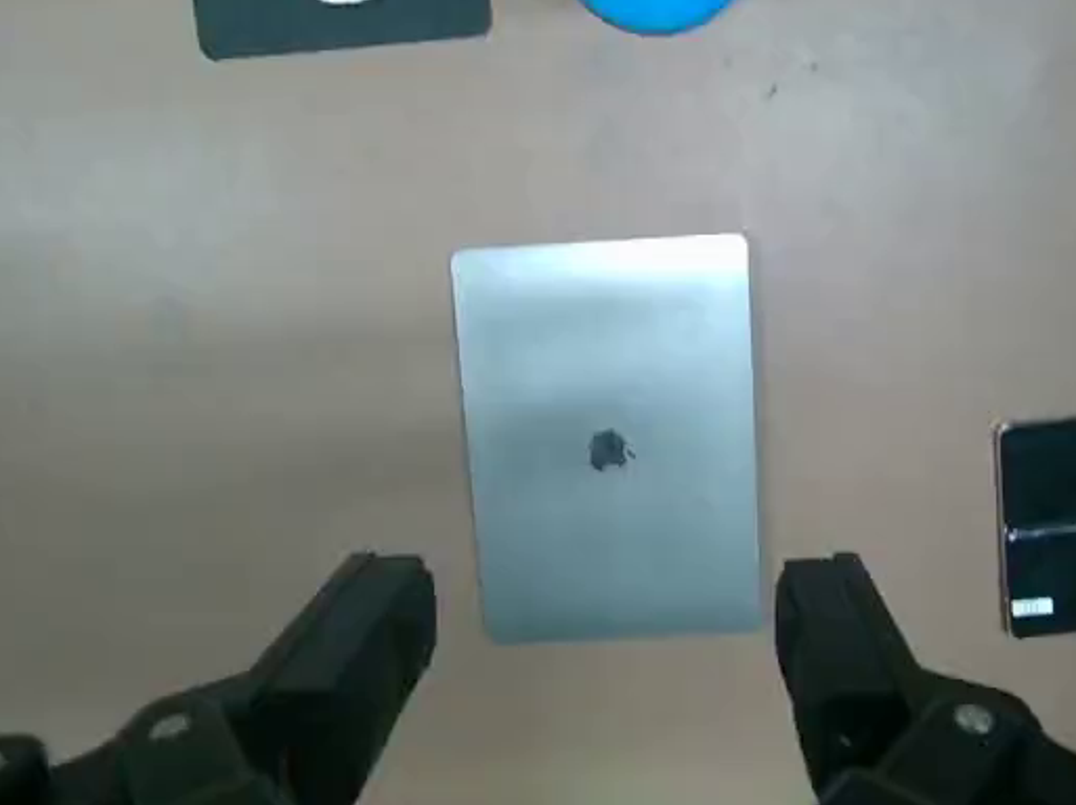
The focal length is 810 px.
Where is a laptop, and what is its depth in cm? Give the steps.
Location: (607, 372)
Edges: (598, 243), (618, 637)
Apparent size = sqrt((618 - 598)**2 + (637 - 243)**2) = 395 px
True size ~ 30.2 cm
Distance from the camera = focal length * true size / apparent size = 810 * 30.2 / 395 = 61.9 cm
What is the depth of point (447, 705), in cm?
63.3
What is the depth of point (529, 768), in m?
0.64
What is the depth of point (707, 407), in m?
0.60
